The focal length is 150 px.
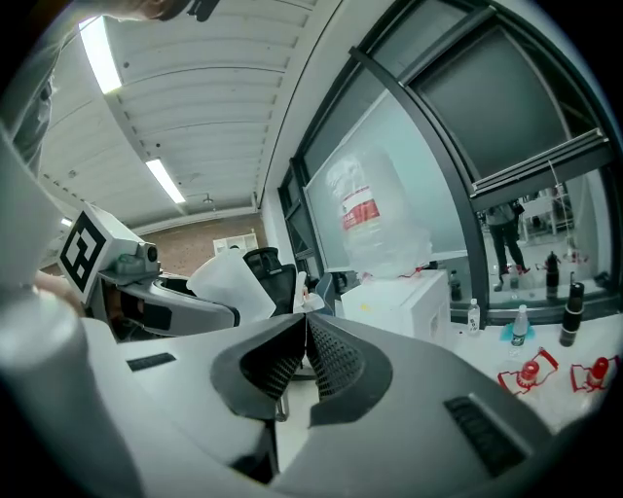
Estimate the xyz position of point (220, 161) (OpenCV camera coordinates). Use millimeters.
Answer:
(-1482, -1374, 2027)

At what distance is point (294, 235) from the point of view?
2.820 metres

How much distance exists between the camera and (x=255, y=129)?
168.0cm

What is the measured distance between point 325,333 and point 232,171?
3075 millimetres

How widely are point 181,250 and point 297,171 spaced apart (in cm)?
309.9

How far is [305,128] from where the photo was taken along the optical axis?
1.638 metres

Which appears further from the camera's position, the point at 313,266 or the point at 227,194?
the point at 227,194

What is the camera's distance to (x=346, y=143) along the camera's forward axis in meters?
1.220

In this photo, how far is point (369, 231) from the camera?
1.397 feet

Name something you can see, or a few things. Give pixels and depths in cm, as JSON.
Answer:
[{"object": "cup", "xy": [229, 282], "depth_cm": 11.6}, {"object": "dispenser", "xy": [408, 297], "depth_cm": 33.1}]

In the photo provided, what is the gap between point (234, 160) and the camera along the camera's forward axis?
2.138 m

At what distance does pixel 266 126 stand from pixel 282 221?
1717mm

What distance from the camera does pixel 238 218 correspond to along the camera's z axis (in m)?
3.449

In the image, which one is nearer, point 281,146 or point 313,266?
point 281,146

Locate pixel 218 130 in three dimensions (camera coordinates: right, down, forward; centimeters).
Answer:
(-119.9, -149.8, 145.2)

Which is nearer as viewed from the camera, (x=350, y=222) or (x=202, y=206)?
(x=350, y=222)

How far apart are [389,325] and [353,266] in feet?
0.775

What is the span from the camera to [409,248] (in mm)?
387
